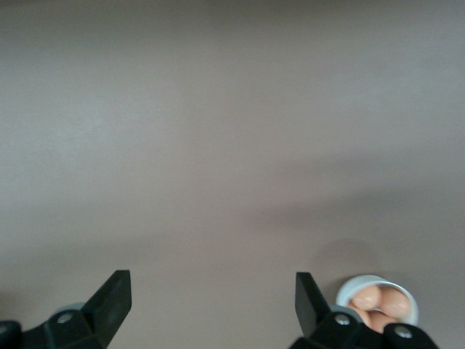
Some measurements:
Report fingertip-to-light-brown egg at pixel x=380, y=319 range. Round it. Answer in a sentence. I'd put it at 16 inches.
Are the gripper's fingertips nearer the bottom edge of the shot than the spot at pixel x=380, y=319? No.
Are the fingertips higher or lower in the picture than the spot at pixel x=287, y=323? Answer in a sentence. The fingertips are higher in the picture.
